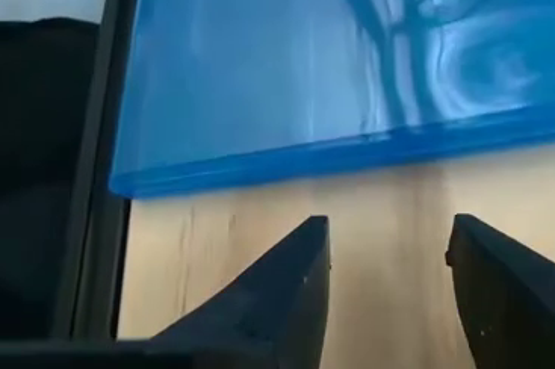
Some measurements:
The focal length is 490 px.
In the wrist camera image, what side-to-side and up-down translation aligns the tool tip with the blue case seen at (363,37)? left 0.002 m, up 0.033 m
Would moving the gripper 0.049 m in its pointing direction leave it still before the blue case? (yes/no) yes
